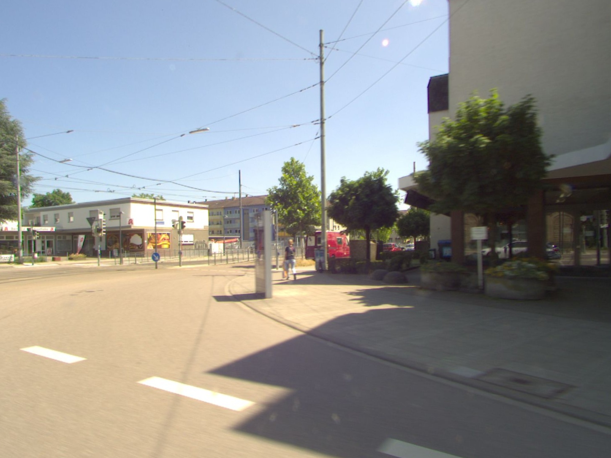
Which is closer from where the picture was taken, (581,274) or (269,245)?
(269,245)

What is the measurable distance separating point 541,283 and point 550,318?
1994 millimetres

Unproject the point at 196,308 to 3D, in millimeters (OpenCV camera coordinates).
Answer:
(-2682, 1876, 9974)

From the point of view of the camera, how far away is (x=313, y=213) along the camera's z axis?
28645mm

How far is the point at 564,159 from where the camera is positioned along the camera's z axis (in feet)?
40.9

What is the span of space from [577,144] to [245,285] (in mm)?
11949

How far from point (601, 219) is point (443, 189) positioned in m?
9.82

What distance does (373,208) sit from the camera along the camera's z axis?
1878 centimetres

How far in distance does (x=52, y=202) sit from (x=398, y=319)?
74.6 meters

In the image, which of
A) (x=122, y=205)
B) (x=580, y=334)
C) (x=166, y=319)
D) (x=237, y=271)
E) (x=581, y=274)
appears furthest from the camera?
(x=122, y=205)

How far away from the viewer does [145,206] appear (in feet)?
166

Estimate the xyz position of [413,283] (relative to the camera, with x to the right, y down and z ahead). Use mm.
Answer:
(3438, 1706, 13573)

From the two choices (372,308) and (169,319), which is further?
(372,308)

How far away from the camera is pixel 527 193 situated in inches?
405

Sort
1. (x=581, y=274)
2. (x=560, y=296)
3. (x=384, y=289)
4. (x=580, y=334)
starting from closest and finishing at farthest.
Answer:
1. (x=580, y=334)
2. (x=560, y=296)
3. (x=384, y=289)
4. (x=581, y=274)

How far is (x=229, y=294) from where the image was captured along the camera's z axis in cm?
1284

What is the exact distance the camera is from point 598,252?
16.5 metres

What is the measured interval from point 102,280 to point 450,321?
52.1 feet

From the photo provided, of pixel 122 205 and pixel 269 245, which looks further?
pixel 122 205

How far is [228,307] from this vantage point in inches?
399

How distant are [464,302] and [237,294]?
6.46 m

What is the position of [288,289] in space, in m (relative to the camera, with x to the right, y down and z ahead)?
(-0.57, 1.87, 13.26)

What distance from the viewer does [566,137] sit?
1433cm
